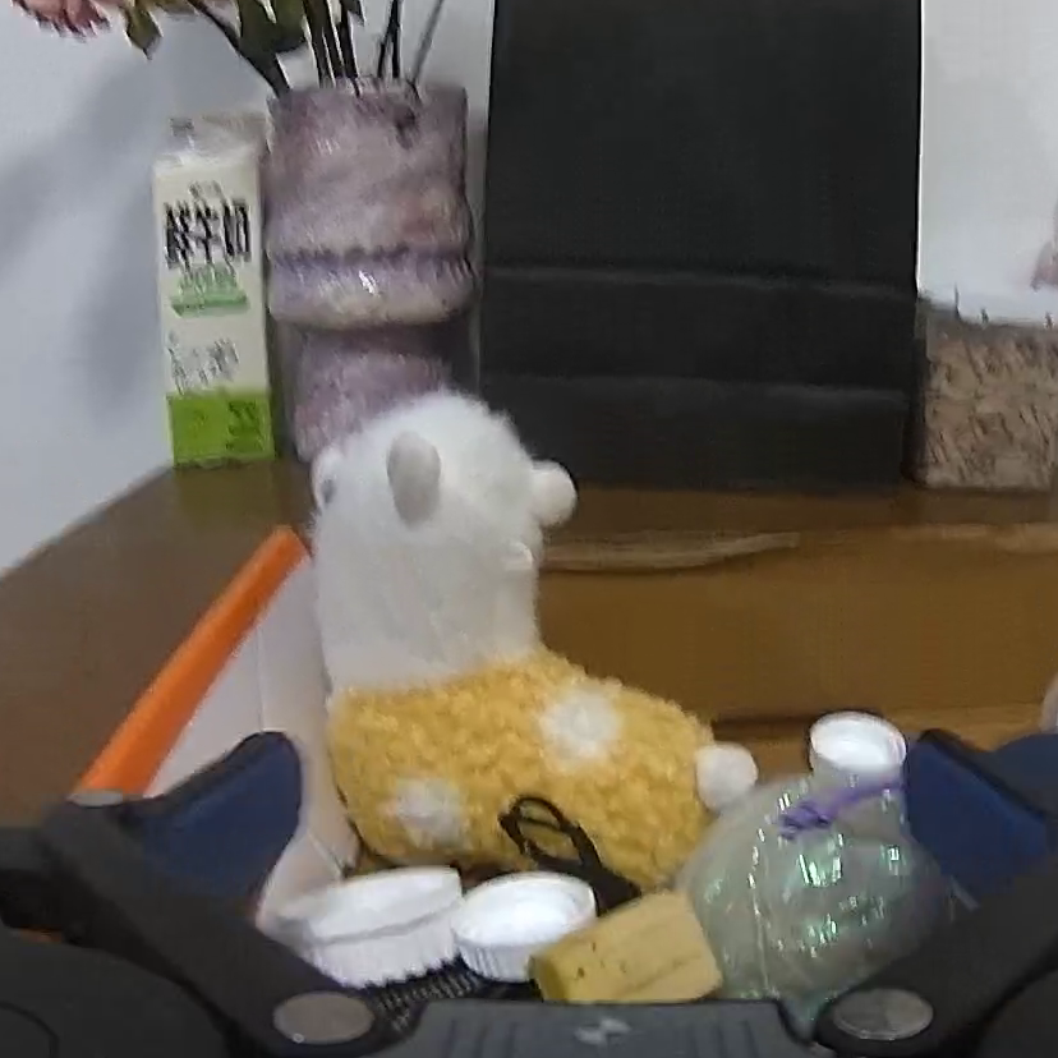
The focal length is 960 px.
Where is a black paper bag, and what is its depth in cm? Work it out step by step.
Position in the image: (697, 212)
Endpoints: (481, 214), (917, 223)
Apparent span = sqrt((917 - 481)**2 + (223 - 214)**2) = 436 px
Physical span ~ 25.2 cm
Distance from the camera = focal length * physical span / apparent span = 960 * 25.2 / 436 = 55.5 cm
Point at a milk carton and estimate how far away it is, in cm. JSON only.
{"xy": [216, 327], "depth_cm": 58.1}
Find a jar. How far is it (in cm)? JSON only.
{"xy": [989, 387], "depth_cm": 54.6}
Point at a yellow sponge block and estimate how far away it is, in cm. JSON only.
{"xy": [628, 951], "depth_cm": 16.3}
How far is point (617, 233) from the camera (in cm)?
53.5
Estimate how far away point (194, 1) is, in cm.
47.7
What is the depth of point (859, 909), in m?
0.160
